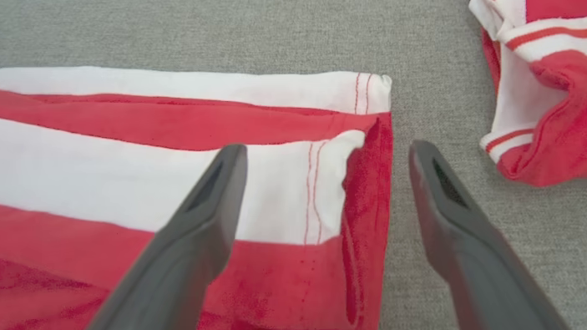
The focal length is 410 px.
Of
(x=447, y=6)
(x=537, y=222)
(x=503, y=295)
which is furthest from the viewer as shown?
(x=447, y=6)

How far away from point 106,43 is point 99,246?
0.134m

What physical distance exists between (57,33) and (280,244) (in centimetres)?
20.0

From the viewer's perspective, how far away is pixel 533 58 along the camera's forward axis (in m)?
0.126

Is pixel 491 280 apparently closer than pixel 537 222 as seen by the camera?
Yes

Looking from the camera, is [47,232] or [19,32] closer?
[47,232]

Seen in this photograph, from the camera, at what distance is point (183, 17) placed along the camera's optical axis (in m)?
0.238

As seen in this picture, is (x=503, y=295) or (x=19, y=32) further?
(x=19, y=32)

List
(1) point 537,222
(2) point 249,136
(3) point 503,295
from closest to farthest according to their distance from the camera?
1. (3) point 503,295
2. (1) point 537,222
3. (2) point 249,136

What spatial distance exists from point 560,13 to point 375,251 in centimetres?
12.9

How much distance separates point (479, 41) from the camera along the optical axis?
0.195m

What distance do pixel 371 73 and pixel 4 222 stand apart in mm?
157

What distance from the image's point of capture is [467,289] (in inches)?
2.76

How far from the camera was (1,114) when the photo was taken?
19.1 cm

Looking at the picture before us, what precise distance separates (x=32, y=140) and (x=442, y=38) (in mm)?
192

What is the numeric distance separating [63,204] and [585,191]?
0.651 feet

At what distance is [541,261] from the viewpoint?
0.451ft

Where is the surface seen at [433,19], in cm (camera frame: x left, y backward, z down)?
(-7.5, -20.9, -7.8)

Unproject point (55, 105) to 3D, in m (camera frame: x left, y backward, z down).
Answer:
(0.108, -0.197, -0.027)

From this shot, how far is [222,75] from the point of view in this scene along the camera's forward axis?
0.671 ft

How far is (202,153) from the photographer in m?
0.169

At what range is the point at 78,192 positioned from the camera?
6.43 inches

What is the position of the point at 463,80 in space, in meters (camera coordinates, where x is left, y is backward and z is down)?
(-0.079, -0.183, -0.040)
